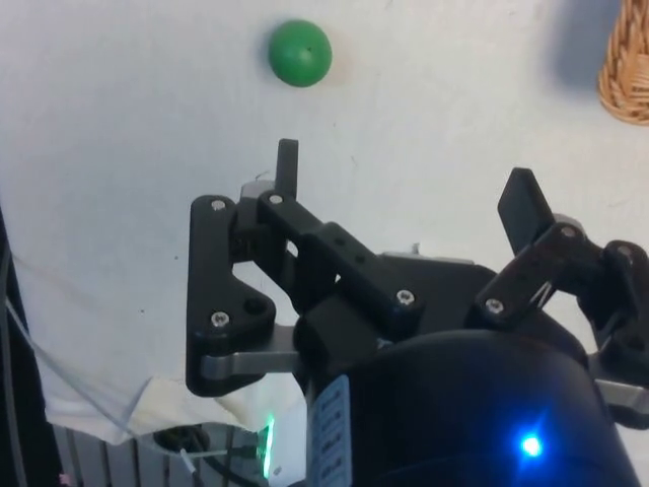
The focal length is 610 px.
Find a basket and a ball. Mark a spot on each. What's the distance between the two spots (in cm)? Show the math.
Basket: at (627, 62), depth ≈ 38.2 cm
Ball: at (299, 54), depth ≈ 40.9 cm
Offset in the image plane ≈ 20.3 cm
Depth offset = 40.9 - 38.2 = 2.7 cm
Straight-line distance = √(offset in the image plane² + depth offset²) = √(20.3² + 2.7²) = 20.5 cm
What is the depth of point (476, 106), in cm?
46.9
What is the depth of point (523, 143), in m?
0.489
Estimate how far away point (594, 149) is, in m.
0.490
